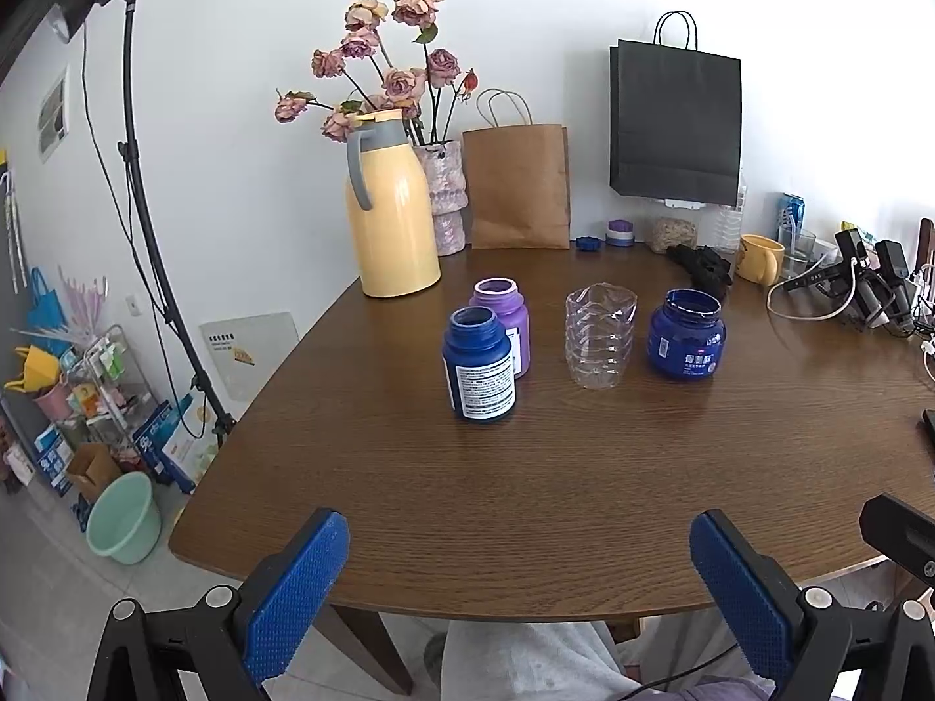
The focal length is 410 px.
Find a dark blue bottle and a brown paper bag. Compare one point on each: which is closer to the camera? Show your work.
Dark blue bottle: pixel (480, 365), depth ≈ 34.0 cm
Brown paper bag: pixel (519, 187), depth ≈ 73.5 cm
Comparison: 34.0 < 73.5
Closer: dark blue bottle
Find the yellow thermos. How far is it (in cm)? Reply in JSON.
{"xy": [388, 207], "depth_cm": 54.2}
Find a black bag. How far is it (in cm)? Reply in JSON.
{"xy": [675, 128], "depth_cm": 59.3}
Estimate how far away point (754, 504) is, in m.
0.28
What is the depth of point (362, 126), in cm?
47.4
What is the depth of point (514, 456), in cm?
34.7
